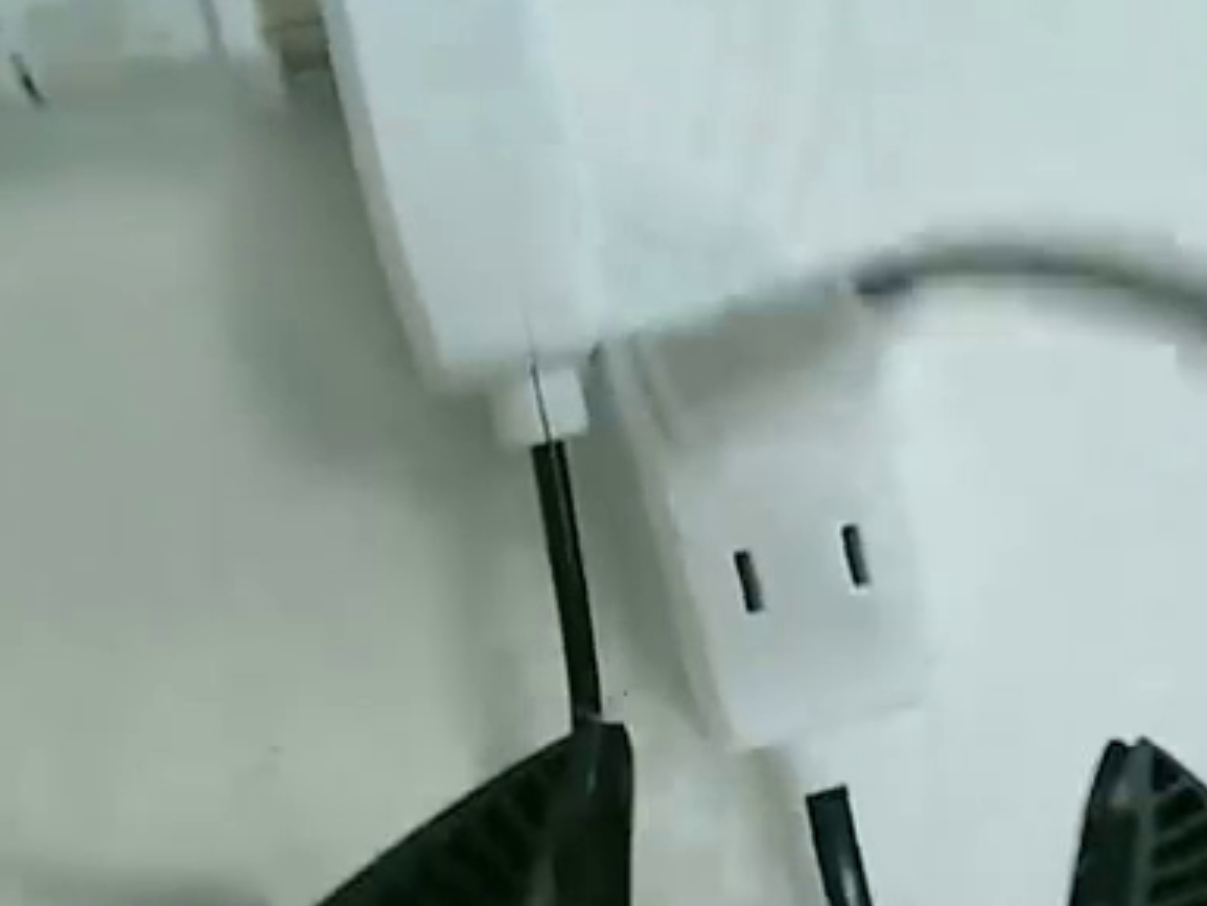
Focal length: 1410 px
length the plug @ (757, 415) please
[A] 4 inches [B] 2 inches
B
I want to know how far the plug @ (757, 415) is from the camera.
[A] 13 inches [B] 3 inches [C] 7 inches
C
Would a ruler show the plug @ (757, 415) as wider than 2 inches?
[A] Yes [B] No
B
